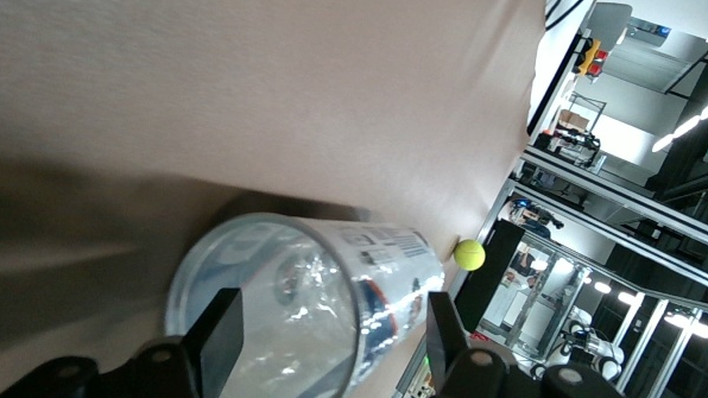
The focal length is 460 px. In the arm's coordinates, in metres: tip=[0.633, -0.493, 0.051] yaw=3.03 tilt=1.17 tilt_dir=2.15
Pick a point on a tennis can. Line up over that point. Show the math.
Tennis can: pixel (299, 315)
Where the gripper would land: (334, 327)
Error right in the picture ≈ 0.003 m
Error up in the picture ≈ -0.026 m (measured parallel to the ground, though from here the point appears above the landing spot)
Picture right, in the arm's axes = (cos(yaw), sin(yaw)) = (cos(3.03), sin(3.03)) = (-0.994, 0.111)
Picture up, in the arm's axes = (-sin(yaw), cos(yaw)) = (-0.111, -0.994)
Move = error right × picture right + error up × picture up = 0.003 × (-0.994, 0.111) + (-0.026) × (-0.111, -0.994) = (0.000, 0.026) m
Target = tip + move = (0.633, -0.493) + (0.000, 0.026) = (0.633, -0.467) m
Distance to move = √(0.000² + 0.026²) = 0.026 m
Lined up before moving (within 0.02 m)? 0.026 ≥ 0.02, so no
